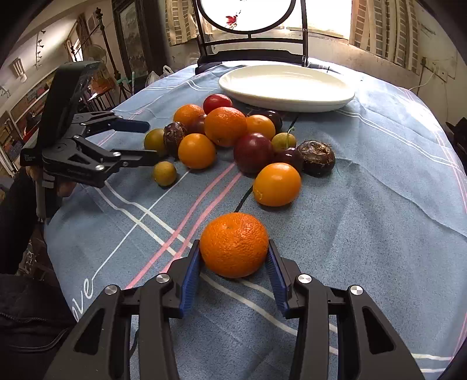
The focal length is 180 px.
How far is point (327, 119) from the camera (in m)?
0.223
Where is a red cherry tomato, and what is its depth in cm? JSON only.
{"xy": [216, 100], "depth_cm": 17.1}
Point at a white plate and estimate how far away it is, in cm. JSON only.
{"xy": [281, 87], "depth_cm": 29.9}
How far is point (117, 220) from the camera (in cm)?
15.1
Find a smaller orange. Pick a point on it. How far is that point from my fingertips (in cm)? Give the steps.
Where the fingertips would meet: pixel (236, 248), depth ≈ 12.9 cm
Smaller orange: pixel (197, 150), depth ≈ 16.7 cm
Ahead = object depth − fingertip depth = 16.7 − 12.9 = 3.8 cm
Right of the fingertips ≈ -3.7 cm
Down from the fingertips ≈ -8.3 cm
Distance = √(ahead² + right² + down²) = √(3.8² + (-3.7)² + (-8.3)²) = 9.8 cm
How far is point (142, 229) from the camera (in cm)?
14.3
